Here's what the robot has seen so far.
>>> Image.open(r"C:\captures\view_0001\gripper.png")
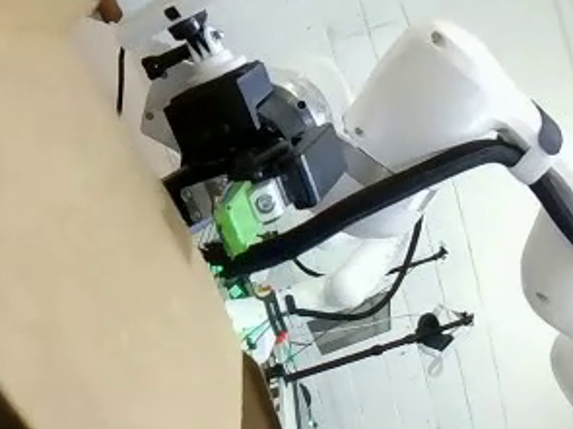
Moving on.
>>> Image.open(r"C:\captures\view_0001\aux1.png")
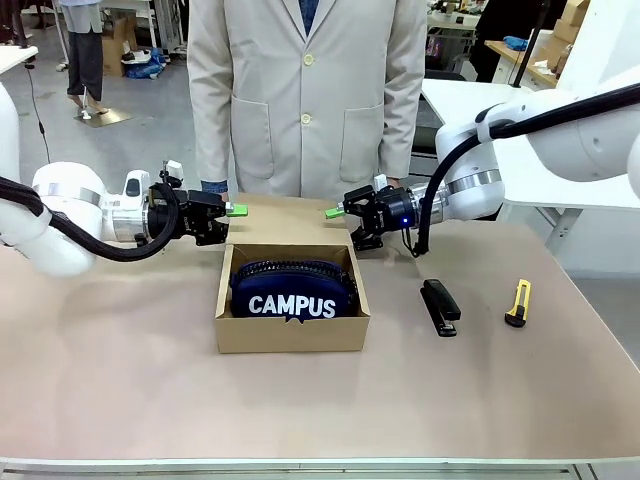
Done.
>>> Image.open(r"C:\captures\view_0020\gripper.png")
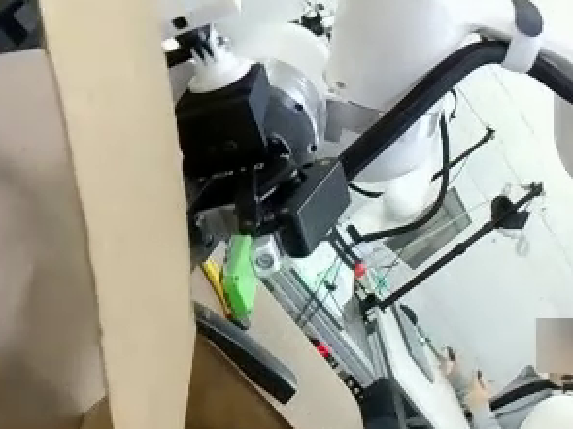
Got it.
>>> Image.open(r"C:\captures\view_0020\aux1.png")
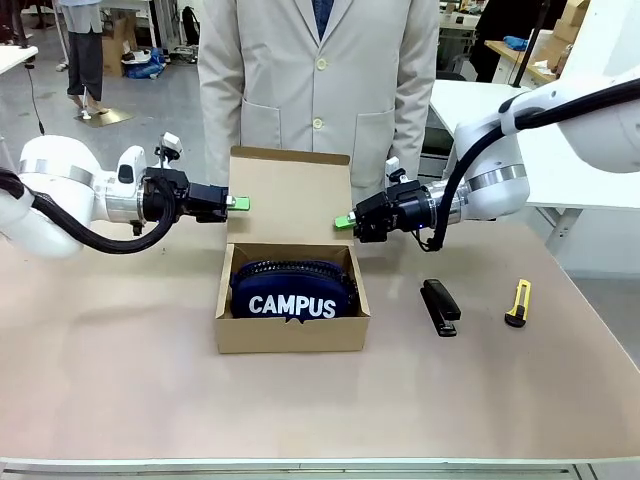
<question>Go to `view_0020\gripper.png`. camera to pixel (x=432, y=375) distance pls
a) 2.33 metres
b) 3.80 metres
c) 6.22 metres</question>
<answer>a</answer>
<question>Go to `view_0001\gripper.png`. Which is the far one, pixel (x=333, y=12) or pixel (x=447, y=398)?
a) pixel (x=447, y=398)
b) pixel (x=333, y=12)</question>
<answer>a</answer>
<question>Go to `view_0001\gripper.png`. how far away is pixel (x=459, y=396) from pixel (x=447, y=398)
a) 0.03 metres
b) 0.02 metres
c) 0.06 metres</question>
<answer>c</answer>
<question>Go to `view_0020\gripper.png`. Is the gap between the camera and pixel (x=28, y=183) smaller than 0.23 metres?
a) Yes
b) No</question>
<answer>b</answer>
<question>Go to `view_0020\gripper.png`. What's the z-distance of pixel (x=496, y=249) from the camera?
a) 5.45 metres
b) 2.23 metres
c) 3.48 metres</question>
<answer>c</answer>
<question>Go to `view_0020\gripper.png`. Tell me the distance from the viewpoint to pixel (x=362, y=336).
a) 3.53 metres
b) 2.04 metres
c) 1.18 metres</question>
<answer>b</answer>
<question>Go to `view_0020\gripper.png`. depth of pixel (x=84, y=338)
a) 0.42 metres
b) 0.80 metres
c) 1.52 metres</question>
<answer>a</answer>
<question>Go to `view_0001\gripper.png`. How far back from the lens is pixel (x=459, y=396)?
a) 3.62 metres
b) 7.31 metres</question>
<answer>a</answer>
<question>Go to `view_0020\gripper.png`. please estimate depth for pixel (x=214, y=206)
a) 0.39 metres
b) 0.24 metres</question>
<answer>a</answer>
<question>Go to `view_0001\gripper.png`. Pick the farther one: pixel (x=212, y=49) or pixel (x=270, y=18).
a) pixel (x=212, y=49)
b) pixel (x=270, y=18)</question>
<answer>b</answer>
